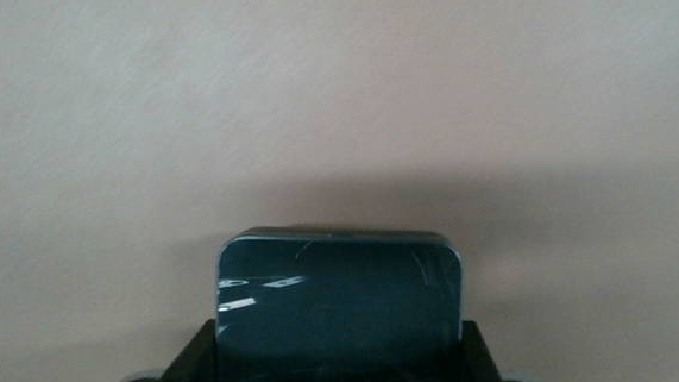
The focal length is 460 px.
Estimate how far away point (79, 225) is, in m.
0.17
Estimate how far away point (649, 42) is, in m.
0.18
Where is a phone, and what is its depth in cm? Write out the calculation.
Location: (339, 321)
Edge pixels: (217, 341), (456, 343)
Size in pixels = √((456 - 217)² + (343 - 341)²) = 239 px
Actual size ≈ 7.1 cm
Depth = focal length × actual size / size in pixels = 460 × 7.1 / 239 = 13.7 cm
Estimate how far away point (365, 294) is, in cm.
13.6
